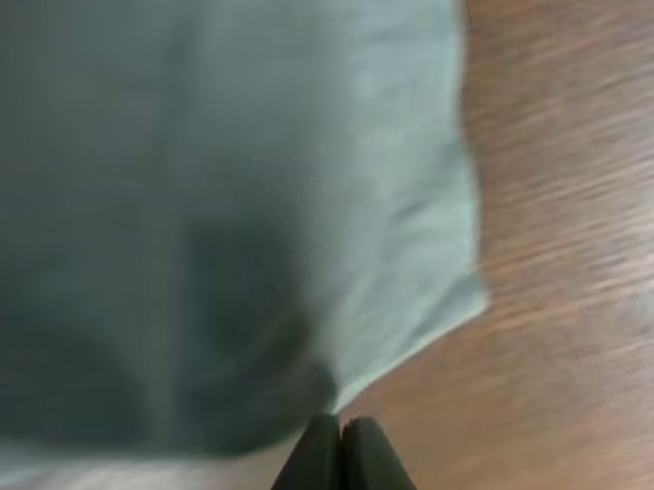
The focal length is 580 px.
Input: i need the depth for point <216, 273>
I need it in millimetres. No need to be exact.
Output: about 148 mm
Input: At what distance from the camera does point <542, 195> appear, in millimetres? No need to be exact.
Output: about 128 mm
Input: Distance to point <401, 407> exceeds distance to point <473, 54> by how much, in millimetres? No need to be exact.
Output: about 36 mm
Input: what is distance of point <73, 163> to the camera
I need it in millimetres. No need to be exact.
Output: about 143 mm
Input: Which one is deeper in the image, point <587, 357> or point <148, 462>?
Output: point <148, 462>
